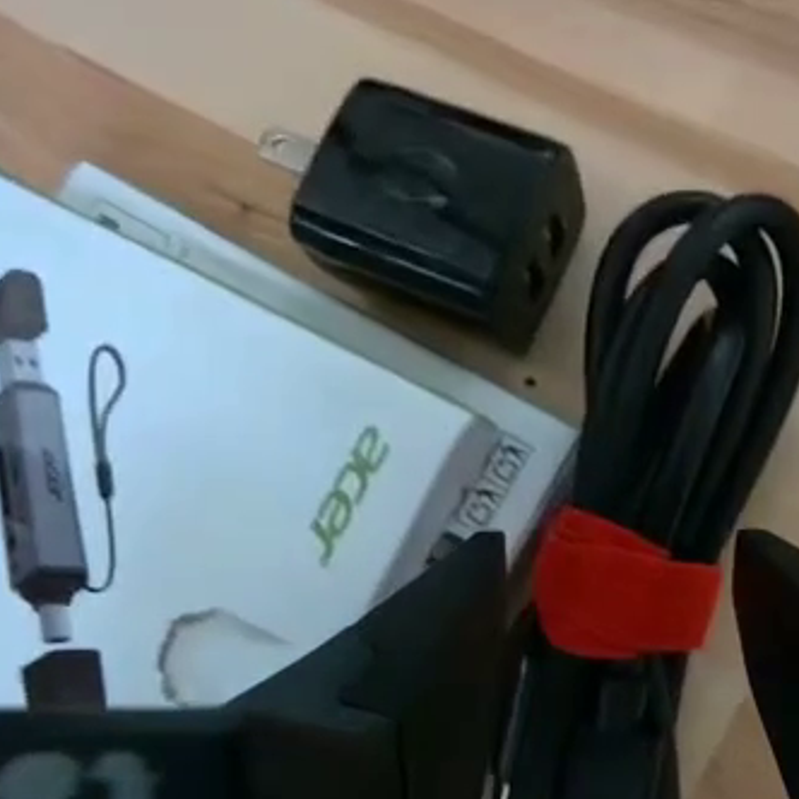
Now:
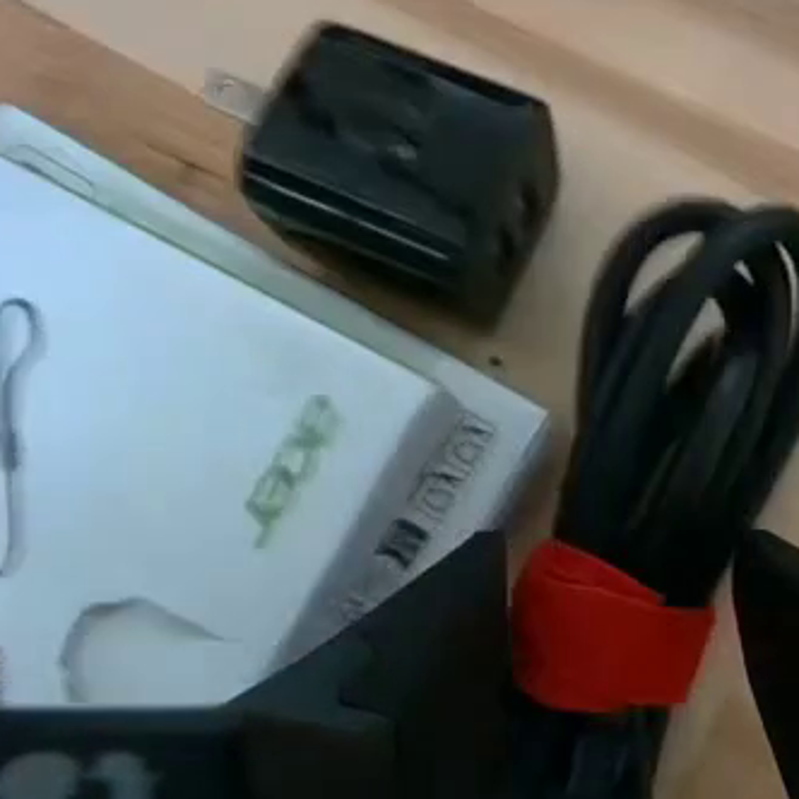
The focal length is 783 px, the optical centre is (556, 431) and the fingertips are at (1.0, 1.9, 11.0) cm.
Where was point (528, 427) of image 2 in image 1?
[560, 445]
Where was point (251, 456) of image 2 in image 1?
[312, 482]
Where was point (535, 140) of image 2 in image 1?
[558, 179]
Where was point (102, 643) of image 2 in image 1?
[189, 649]
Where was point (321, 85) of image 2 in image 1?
[363, 139]
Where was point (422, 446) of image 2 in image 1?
[464, 468]
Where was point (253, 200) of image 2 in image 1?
[303, 242]
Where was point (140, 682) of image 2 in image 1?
[222, 683]
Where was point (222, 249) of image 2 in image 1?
[280, 291]
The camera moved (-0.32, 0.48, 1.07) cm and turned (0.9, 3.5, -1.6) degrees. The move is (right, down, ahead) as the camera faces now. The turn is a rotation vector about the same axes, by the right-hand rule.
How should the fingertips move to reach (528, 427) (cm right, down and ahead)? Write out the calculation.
Match in image 1: (560, 445)
Lens distortion: small
With the camera's turn undone = (560, 445) rotated by (-0.9, -3.5, 1.6) degrees = (512, 457)
Disparity in y = 457 - 427 = 30 px
Pixels from centre = 457 - 431 = 26 px
Depth = (focal length · move down - pixels from centre · move ahead) / disparity = (783 · 0.48 - 26 · 1.07) / 30 = (375.84 - 27.82) / 30 = 348.02 / 30 = 11.6 cm
Right of the camera = (x - centre x) · depth / focal length = (528 - 556) · 11.6 / 783 = -0.4 cm
Down from the camera = (y - centre y) · depth / focal length = (427 - 431) · 11.6 / 783 = -0.1 cm
From the fingertips = (right, down, depth) - fingertips = (-0.4, -0.1, 11.6) - (1.0, 1.9, 11.0) = (-1.4, -2.0, 0.6) cm
Between the fingers? maybe
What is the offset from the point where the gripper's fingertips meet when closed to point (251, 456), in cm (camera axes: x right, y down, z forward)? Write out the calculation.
Match in image 1: (312, 482)
Lens distortion: small
With the camera's turn undone = (312, 482) rotated by (-0.9, -3.5, 1.6) degrees = (257, 488)
Disparity in y = 488 - 456 = 32 px
Pixels from centre = 488 - 431 = 57 px
Depth = (focal length · move down - pixels from centre · move ahead) / disparity = (783 · 0.48 - 57 · 1.07) / 32 = (375.84 - 60.99) / 32 = 314.85 / 32 = 9.8 cm
Right of the camera = (x - centre x) · depth / focal length = (251 - 556) · 9.8 / 783 = -3.8 cm
Down from the camera = (y - centre y) · depth / focal length = (456 - 431) · 9.8 / 783 = 0.3 cm
From the fingertips = (right, down, depth) - fingertips = (-3.8, 0.3, 9.8) - (1.0, 1.9, 11.0) = (-4.8, -1.6, -1.2) cm
Between the fingers? no
